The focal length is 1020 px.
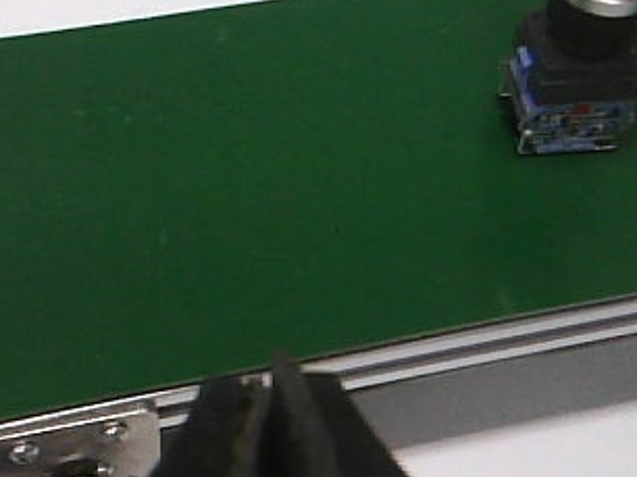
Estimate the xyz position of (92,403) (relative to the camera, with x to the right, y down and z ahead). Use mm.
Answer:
(-61, 45, 276)

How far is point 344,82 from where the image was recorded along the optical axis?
0.35 meters

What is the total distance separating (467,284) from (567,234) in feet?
0.12

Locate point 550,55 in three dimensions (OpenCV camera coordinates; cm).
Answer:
(6.9, -5.4, 30.6)

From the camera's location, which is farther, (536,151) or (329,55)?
(329,55)

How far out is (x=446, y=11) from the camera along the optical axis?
0.38m

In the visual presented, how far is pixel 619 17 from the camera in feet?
0.94

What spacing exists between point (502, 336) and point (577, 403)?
0.249ft

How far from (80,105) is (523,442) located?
0.617ft

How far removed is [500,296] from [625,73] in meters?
0.08

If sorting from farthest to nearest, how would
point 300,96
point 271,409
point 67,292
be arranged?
1. point 300,96
2. point 67,292
3. point 271,409

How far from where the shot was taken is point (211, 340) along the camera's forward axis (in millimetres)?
288

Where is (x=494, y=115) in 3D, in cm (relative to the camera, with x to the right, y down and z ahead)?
(5.9, -4.1, 34.5)

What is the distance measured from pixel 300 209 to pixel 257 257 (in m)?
0.02

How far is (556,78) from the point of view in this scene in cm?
30.6

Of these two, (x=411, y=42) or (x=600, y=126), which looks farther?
(x=411, y=42)

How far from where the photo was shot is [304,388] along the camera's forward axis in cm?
11.4

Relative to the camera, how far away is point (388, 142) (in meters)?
0.34

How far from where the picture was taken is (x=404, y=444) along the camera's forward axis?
35.0cm

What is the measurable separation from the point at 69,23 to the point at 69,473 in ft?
0.80

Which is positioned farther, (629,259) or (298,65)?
(298,65)

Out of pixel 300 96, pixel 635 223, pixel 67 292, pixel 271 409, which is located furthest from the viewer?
pixel 300 96

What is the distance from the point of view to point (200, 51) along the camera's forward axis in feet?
1.17
